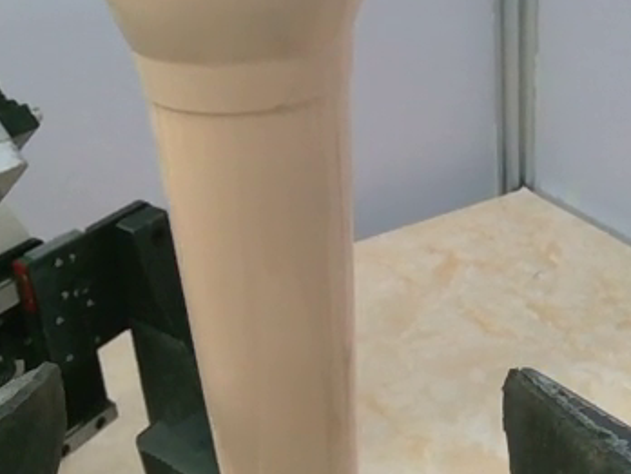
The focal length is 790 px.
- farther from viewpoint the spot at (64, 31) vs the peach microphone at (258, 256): the spot at (64, 31)
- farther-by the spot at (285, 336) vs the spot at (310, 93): 2.1cm
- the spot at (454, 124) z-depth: 87.2cm
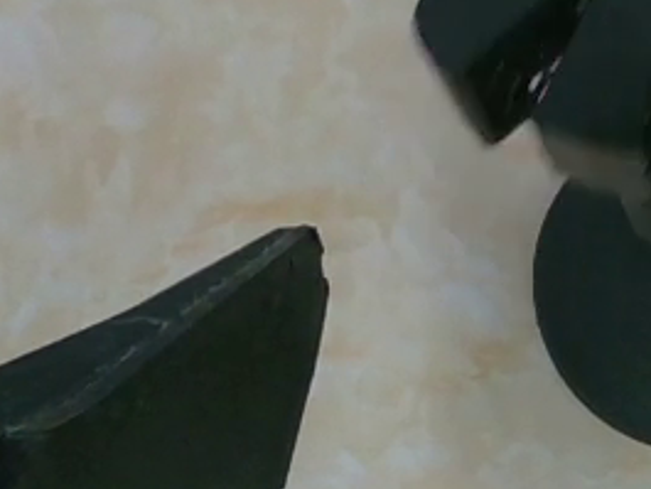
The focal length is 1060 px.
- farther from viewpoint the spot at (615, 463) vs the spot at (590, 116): the spot at (615, 463)
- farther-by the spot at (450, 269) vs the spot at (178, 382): 25.4cm
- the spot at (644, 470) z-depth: 33.1cm
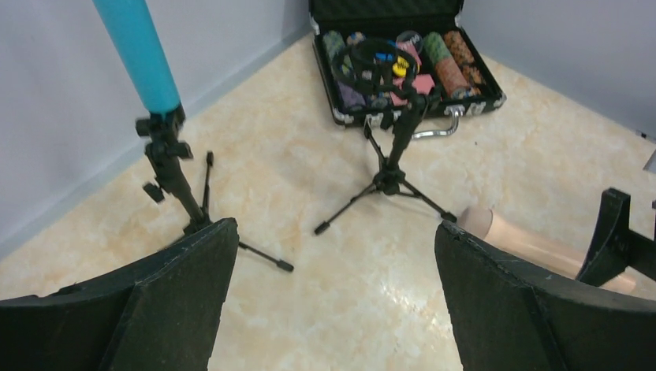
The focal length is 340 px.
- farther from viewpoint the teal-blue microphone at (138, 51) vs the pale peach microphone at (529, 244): the pale peach microphone
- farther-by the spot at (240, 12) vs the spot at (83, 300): 48.5cm
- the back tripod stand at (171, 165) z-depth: 30.2cm
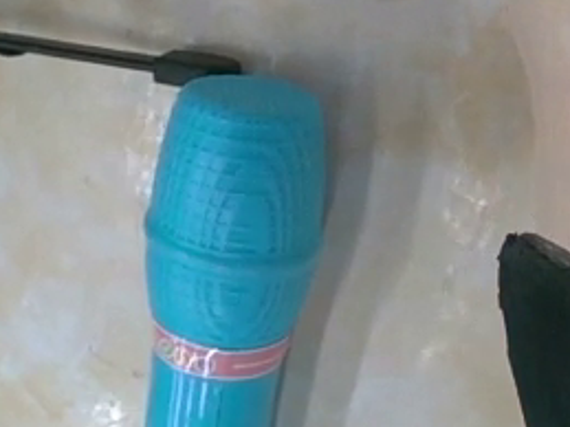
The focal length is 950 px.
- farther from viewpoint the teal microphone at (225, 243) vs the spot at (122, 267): the spot at (122, 267)
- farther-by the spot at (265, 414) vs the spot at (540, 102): 5.9cm
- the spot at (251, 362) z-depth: 24.4cm
